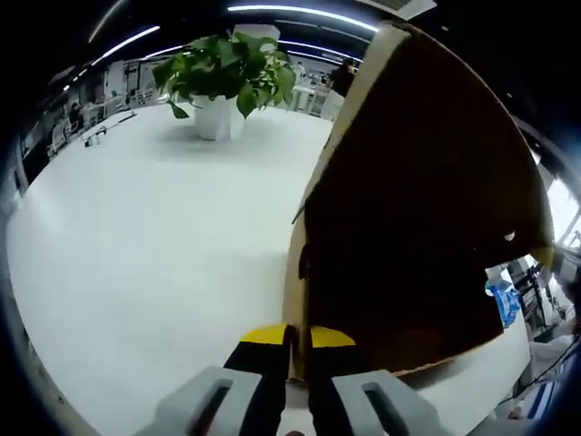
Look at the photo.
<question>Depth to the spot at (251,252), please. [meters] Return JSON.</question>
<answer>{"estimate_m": 0.230}</answer>
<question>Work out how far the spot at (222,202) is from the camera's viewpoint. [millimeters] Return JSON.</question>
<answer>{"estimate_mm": 277}</answer>
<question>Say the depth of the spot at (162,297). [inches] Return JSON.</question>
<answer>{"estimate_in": 6.3}</answer>
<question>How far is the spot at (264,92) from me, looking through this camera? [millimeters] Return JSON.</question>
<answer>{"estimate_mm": 336}</answer>
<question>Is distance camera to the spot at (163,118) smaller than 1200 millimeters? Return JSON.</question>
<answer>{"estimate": true}</answer>
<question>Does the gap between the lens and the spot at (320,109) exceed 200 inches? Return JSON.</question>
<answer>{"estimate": false}</answer>
